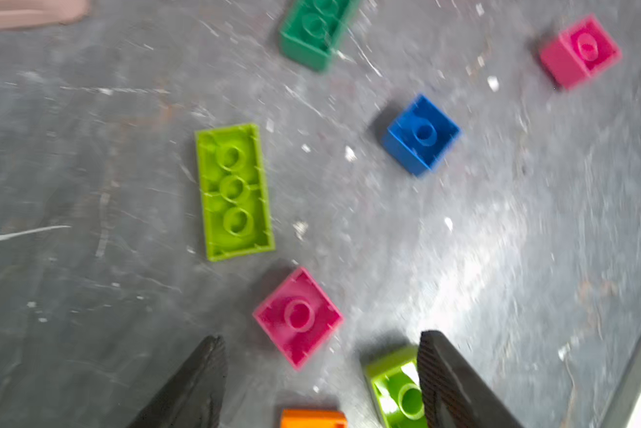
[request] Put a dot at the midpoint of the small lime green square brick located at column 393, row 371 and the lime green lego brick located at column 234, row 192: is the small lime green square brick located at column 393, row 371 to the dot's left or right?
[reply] right
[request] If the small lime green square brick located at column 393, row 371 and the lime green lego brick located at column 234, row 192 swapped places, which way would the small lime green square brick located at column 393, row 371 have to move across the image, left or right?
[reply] left
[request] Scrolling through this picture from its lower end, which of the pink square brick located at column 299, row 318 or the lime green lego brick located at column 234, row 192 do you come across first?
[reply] the pink square brick
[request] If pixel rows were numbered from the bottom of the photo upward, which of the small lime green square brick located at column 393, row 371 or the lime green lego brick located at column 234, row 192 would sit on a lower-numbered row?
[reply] the small lime green square brick
